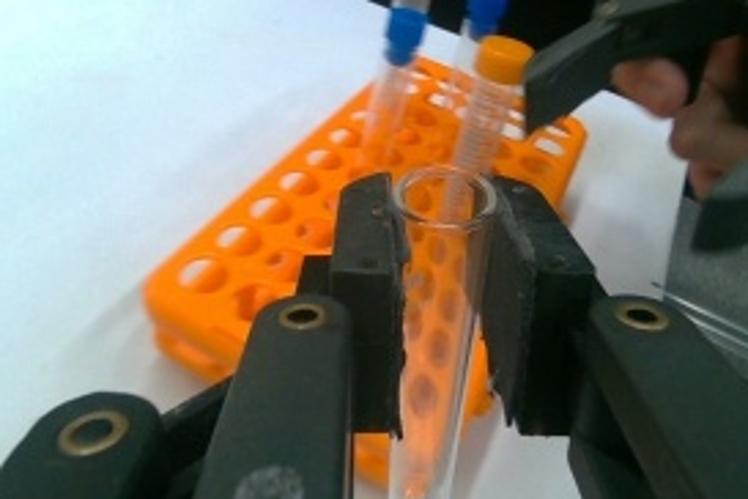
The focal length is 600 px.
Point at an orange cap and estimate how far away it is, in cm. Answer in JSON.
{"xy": [502, 58], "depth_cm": 21.5}
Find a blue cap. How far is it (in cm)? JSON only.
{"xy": [406, 20], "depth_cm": 23.1}
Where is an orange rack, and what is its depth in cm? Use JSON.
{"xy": [231, 270], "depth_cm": 22.4}
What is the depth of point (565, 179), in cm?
30.5
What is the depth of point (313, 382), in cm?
6.3
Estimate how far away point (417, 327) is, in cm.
9.7
